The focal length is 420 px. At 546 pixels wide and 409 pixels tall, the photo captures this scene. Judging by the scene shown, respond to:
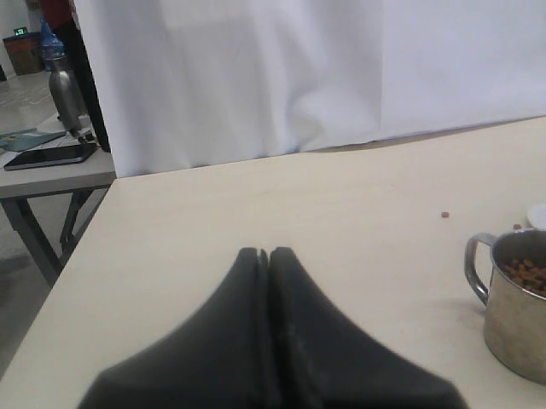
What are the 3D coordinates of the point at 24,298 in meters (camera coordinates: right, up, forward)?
(-0.864, -0.397, 1.486)

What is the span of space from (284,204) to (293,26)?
0.812 ft

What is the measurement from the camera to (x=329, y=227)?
1.606ft

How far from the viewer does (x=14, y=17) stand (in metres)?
4.520

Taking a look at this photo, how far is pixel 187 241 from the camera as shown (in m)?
0.505

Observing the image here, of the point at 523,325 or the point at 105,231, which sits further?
the point at 105,231

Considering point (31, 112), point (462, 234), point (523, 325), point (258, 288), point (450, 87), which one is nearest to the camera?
point (258, 288)

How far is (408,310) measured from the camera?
0.366 metres

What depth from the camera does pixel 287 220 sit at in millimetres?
514

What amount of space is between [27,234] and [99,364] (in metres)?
0.797

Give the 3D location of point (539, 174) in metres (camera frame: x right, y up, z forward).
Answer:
(0.336, 0.014, 0.531)

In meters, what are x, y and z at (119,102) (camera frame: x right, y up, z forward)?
(-0.230, 0.125, 0.638)

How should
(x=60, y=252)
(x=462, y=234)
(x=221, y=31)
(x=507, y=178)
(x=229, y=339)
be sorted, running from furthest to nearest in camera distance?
(x=60, y=252), (x=221, y=31), (x=507, y=178), (x=462, y=234), (x=229, y=339)

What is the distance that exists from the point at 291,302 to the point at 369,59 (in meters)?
0.575

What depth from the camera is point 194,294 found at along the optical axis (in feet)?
1.378

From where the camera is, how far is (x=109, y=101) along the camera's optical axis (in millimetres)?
638

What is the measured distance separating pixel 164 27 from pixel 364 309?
1.502 ft

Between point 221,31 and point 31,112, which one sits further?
point 31,112

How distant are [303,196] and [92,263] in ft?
0.888

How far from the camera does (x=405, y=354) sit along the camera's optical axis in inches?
12.94

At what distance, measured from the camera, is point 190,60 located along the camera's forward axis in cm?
60.8

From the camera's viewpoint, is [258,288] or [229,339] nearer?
[229,339]

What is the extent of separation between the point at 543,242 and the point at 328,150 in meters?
0.388
